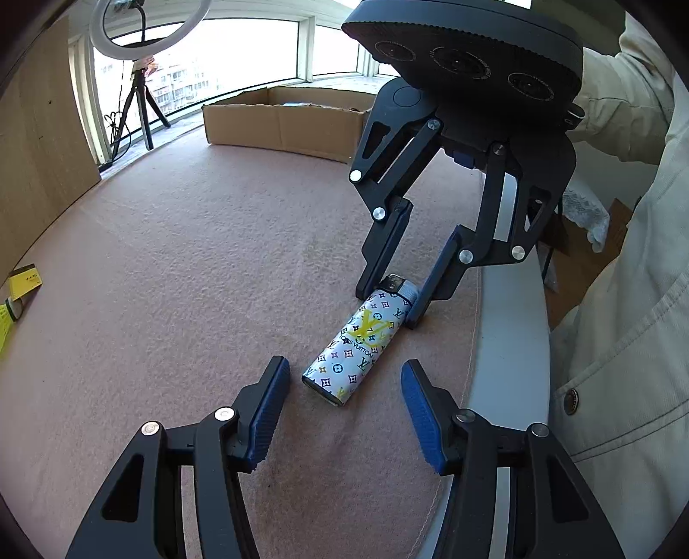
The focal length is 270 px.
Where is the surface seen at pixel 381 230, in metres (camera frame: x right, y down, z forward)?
(0.020, -0.027, 0.142)

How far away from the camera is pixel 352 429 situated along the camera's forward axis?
10.5 centimetres

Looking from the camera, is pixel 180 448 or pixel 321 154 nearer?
pixel 180 448

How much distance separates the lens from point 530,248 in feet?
0.350

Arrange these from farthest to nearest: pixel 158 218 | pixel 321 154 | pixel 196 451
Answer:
pixel 321 154, pixel 158 218, pixel 196 451

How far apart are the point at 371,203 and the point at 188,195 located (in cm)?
20.1

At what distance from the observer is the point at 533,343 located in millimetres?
140

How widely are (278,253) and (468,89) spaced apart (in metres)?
0.149

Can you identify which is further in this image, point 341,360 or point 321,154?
point 321,154

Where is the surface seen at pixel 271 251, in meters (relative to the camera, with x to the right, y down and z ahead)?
(-0.050, -0.019, 0.177)

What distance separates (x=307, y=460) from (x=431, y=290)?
3.95 inches

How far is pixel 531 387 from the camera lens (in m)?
0.119

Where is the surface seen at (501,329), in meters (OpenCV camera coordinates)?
(0.100, 0.031, 0.146)

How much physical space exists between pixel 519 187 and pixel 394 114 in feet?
0.258

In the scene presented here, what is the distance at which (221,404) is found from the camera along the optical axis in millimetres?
107

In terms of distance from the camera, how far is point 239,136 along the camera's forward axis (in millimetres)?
303

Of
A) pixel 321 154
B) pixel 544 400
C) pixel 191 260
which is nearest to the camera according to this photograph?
pixel 544 400

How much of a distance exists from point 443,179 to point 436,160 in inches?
2.40

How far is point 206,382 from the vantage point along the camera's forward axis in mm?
113

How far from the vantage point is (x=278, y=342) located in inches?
5.18

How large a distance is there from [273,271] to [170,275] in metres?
0.078

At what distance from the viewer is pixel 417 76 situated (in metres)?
0.093

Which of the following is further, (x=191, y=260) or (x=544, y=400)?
(x=191, y=260)
